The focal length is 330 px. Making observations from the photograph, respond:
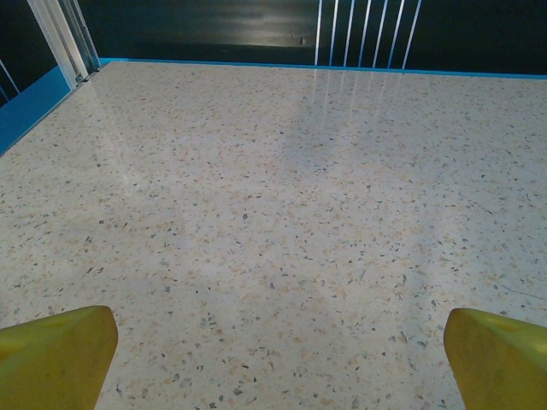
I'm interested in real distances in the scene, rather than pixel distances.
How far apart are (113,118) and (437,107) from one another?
1.057 ft

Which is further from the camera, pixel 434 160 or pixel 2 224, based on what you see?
pixel 434 160

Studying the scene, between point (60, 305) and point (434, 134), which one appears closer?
point (60, 305)

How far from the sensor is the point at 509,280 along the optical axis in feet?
0.63

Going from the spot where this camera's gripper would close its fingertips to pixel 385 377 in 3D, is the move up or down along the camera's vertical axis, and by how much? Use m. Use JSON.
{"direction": "down", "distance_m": 0.047}

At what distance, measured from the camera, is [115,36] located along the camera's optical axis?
1.443ft

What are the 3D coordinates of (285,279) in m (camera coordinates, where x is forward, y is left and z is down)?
(0.194, -0.007, 0.044)

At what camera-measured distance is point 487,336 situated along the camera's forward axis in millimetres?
75

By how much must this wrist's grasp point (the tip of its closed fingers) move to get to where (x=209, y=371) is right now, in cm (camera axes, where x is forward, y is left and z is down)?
(6.6, 3.2, 4.6)

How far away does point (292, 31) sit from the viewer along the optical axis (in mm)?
408

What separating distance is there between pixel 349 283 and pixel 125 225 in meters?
0.15

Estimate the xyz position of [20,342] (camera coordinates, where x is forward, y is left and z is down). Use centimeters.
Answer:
(7.1, 5.4, 2.9)

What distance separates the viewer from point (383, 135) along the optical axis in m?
0.30

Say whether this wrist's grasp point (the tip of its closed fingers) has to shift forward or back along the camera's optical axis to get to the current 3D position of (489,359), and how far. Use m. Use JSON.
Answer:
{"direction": "back", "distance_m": 0.018}

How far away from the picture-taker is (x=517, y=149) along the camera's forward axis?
28.0 cm

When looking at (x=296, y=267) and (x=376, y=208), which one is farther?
(x=376, y=208)

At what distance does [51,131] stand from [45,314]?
0.20 meters

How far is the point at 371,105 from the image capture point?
0.33 metres

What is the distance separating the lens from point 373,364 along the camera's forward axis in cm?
16.0

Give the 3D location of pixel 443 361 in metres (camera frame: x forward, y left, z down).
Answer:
(0.160, -0.083, 0.077)

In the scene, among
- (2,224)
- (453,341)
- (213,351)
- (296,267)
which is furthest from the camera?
(2,224)

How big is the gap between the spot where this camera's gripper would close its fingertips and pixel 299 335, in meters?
0.09

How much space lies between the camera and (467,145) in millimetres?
285

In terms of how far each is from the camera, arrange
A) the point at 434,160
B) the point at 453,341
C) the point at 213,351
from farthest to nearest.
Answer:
1. the point at 434,160
2. the point at 213,351
3. the point at 453,341

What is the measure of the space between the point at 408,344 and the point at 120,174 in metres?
0.23

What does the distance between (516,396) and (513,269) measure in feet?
0.53

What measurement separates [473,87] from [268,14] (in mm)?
249
